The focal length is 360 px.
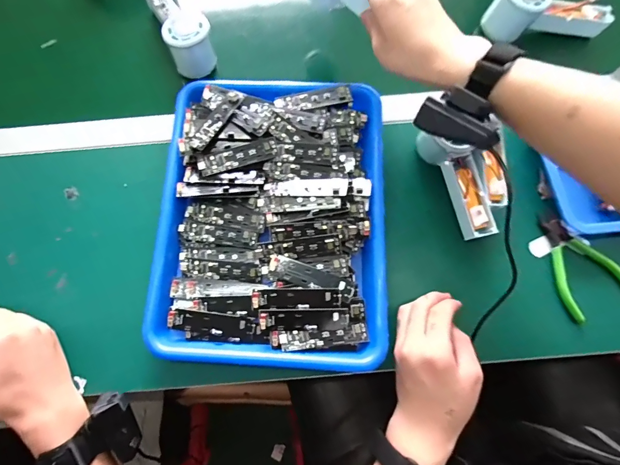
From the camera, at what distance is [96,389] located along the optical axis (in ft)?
1.21

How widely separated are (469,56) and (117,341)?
1.550 ft

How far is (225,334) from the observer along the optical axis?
0.38 meters

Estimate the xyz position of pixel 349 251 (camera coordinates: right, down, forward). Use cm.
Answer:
(4.2, 2.1, 40.4)

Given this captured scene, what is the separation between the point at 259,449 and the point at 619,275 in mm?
918

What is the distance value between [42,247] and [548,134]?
52.7 centimetres

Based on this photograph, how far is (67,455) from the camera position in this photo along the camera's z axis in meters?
0.32

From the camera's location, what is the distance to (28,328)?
326 millimetres

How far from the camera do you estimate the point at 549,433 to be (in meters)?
0.45

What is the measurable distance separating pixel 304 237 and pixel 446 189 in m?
0.19

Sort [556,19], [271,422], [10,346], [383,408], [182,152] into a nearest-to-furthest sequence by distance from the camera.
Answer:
[10,346] < [182,152] < [383,408] < [556,19] < [271,422]

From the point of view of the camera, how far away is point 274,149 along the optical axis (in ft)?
1.36

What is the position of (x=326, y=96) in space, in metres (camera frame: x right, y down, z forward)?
(0.017, -0.167, 0.444)

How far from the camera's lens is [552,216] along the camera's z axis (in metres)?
0.46

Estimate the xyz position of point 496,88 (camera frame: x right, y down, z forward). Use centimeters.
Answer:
(15.5, -12.2, 32.3)

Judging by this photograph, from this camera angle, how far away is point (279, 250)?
1.292 ft

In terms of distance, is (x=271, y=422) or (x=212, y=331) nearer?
(x=212, y=331)

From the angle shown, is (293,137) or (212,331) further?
(293,137)

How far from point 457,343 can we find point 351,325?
0.10 metres

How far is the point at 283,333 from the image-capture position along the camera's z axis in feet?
1.23

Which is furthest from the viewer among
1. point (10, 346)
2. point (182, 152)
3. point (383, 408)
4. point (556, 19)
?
point (556, 19)

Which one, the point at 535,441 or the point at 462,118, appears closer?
the point at 462,118

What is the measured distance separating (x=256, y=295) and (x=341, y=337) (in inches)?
3.93
